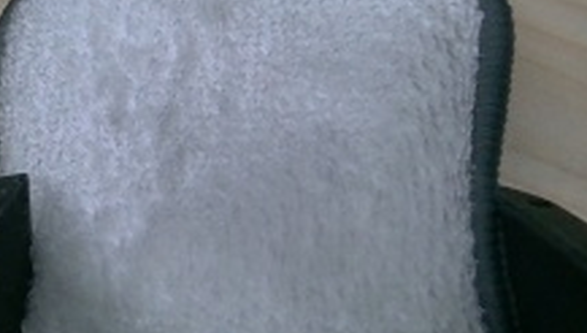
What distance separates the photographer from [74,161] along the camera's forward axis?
94 mm

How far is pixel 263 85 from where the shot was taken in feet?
0.329

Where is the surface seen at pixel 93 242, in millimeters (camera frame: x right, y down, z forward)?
(-32, 12, 90)

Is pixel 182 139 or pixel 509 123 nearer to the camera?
pixel 182 139

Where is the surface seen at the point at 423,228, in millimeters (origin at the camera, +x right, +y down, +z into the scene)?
(19, 9, 91)

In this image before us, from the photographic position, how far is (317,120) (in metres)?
0.098

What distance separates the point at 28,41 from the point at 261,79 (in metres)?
0.044

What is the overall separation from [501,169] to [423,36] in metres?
0.035

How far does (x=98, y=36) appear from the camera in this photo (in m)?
0.104

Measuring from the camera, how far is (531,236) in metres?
0.086

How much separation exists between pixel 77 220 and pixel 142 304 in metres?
0.018

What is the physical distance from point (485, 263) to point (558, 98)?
0.176ft

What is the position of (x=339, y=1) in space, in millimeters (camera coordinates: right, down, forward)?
(7, -29, 105)

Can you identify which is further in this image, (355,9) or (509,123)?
(509,123)

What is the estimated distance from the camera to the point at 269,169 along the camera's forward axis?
3.76 inches

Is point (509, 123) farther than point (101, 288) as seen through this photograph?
Yes

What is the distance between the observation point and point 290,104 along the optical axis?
99 millimetres

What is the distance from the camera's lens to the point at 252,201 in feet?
0.307

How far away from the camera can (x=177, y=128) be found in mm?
97
